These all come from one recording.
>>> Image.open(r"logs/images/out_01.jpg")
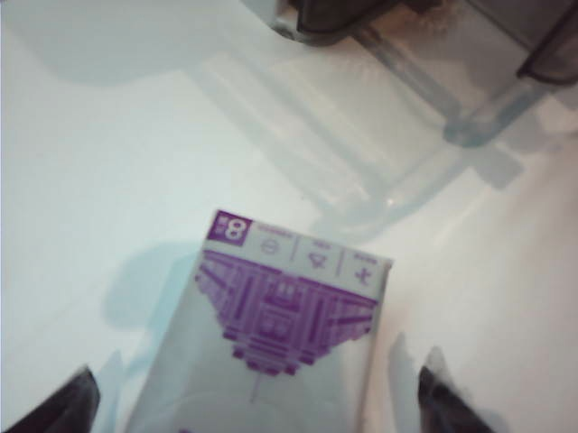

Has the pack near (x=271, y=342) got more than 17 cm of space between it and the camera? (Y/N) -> N
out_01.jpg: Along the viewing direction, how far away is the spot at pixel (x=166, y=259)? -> 13.9 cm
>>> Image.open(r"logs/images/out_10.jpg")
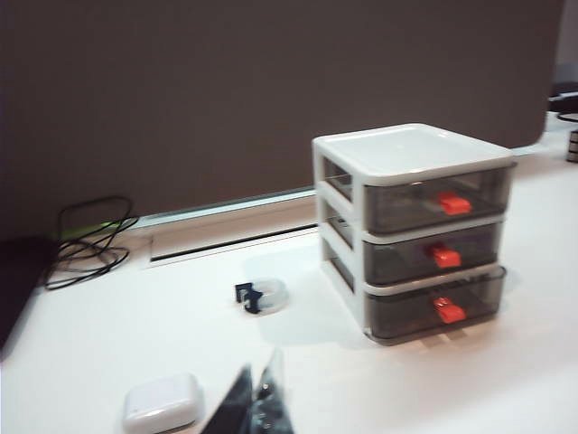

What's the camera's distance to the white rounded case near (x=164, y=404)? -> 29.9 cm
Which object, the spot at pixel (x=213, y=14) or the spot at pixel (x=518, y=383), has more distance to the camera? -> the spot at pixel (x=213, y=14)
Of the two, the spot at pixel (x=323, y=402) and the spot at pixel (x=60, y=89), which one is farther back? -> the spot at pixel (x=60, y=89)
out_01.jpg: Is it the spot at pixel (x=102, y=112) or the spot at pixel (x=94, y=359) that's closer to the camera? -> the spot at pixel (x=94, y=359)
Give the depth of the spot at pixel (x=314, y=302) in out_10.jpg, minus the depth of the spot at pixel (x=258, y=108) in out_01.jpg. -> 26.0 cm
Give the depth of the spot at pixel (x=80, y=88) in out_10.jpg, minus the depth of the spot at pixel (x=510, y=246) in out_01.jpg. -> 39.8 cm
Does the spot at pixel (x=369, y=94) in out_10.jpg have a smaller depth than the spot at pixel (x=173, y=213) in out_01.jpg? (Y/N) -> N
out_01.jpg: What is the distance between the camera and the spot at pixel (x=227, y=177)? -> 15.6 cm
